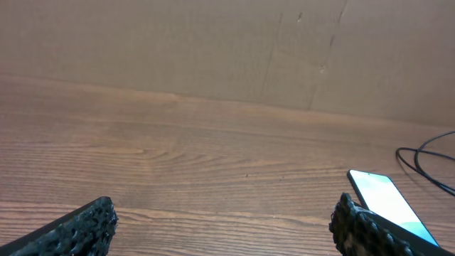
> How far sideways must you move the gripper to be aligned with the phone? Roughly is fine.
Right: 24 cm.
> By how much should the gripper move forward to bring its tips level with the phone? Roughly is fine.
20 cm.
